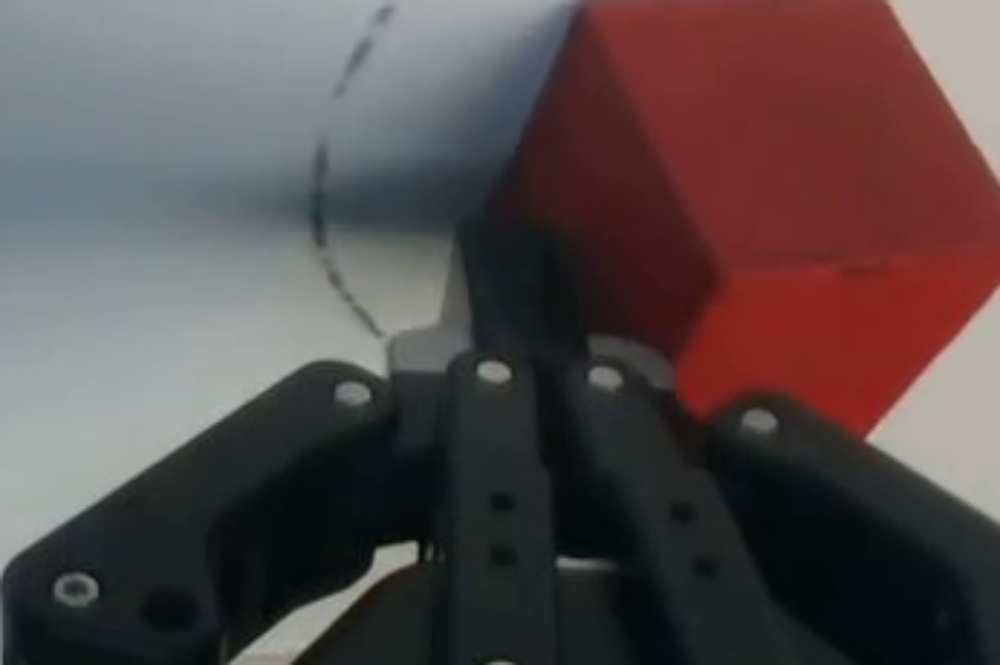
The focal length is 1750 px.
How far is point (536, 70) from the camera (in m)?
0.259
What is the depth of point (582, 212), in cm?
25.4
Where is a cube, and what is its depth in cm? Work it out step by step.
Position in the image: (764, 154)
Edges: (577, 13), (946, 346)
Size in pixels = √((946 − 577)² + (346 − 13)²) = 497 px
Physical size ≈ 7.0 cm
Distance from the camera = focal length × physical size / size in pixels = 1750 × 7.0 / 497 = 24.6 cm
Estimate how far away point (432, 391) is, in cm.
19.5
